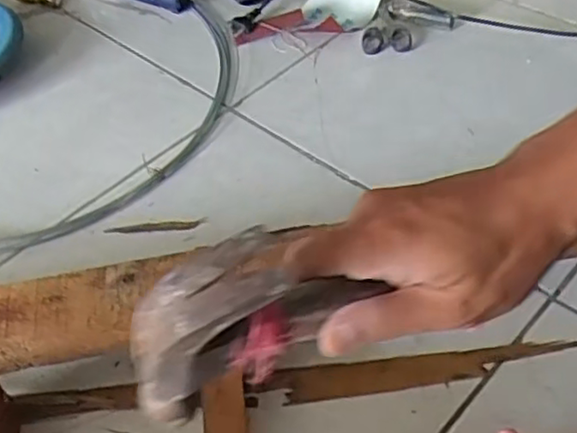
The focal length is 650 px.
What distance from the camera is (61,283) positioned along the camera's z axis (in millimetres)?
484

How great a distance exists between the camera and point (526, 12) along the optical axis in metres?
0.870

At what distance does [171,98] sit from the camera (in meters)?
0.785

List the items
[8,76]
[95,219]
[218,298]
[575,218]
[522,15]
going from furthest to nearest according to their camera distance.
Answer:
[522,15]
[8,76]
[95,219]
[575,218]
[218,298]

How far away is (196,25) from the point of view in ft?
2.881

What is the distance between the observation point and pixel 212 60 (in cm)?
82.2

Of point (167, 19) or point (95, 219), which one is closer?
point (95, 219)

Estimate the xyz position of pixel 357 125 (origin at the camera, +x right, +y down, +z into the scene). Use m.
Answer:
(0.076, -0.101, 0.719)

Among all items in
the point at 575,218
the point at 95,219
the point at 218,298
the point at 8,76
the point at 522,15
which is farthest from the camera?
the point at 522,15

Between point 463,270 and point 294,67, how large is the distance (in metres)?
0.563

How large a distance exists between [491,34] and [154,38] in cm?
44.2

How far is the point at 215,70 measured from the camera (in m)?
0.804

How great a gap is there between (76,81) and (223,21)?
0.219 m

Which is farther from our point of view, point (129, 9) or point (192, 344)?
point (129, 9)

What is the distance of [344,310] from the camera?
0.983 ft

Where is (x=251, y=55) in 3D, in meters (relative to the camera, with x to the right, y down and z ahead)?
(-0.048, -0.209, 0.827)

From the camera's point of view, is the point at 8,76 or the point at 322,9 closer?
the point at 8,76

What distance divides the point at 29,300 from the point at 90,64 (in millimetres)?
442

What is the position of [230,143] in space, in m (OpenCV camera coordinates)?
(-0.065, -0.081, 0.711)

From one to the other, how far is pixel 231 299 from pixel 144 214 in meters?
0.423

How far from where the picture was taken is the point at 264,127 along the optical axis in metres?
0.732

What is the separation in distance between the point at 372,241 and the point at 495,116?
503 millimetres

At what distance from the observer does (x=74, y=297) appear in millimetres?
475
